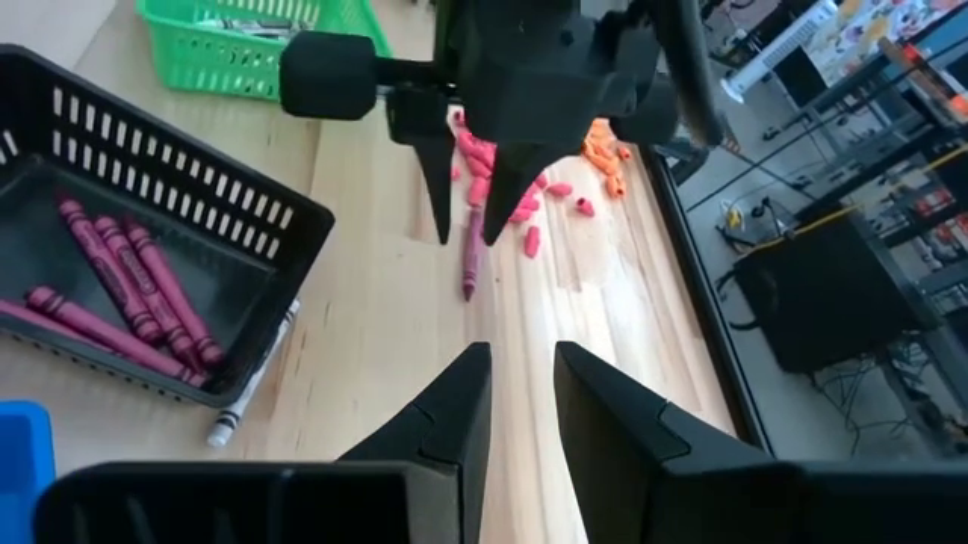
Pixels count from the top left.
[request] Scanning the camera image from right to left, does the magenta crayon @ (46, 301) show up earlier than the gripper? Answer in JSON.
[reply] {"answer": "no"}
[request] If only the gripper can be moved, which way, left or right, should it go in the camera image to line up with the magenta crayon @ (46, 301)? Answer in JSON.
[reply] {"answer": "left"}
[request] In a right-to-left scan of the image, is the green tray @ (220, 61) met before or after the midpoint? Answer in JSON.
[reply] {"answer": "after"}
